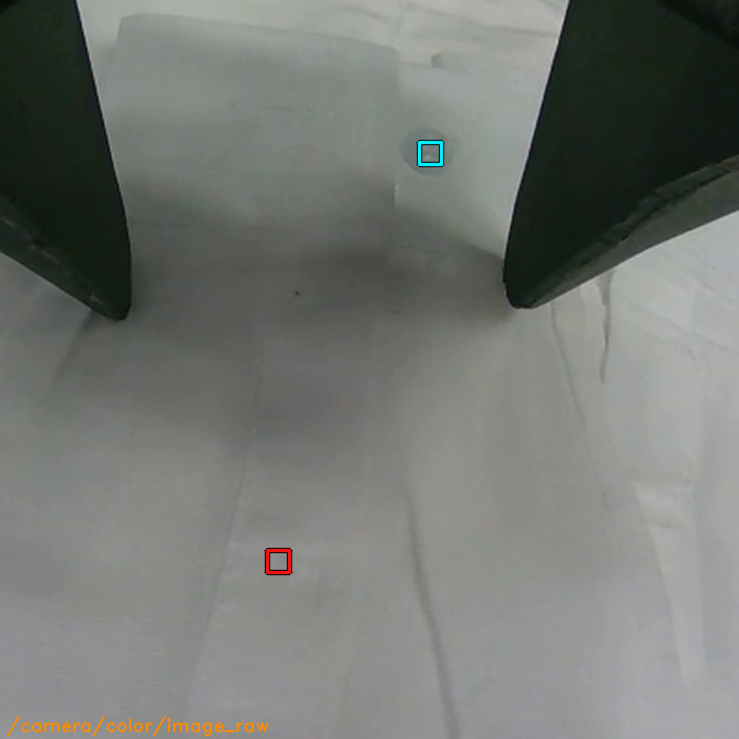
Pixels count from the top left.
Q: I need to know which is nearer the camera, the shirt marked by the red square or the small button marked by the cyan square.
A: the shirt
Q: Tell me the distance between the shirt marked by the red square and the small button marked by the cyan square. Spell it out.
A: eleven centimetres
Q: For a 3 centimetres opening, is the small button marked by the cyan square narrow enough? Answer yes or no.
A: yes
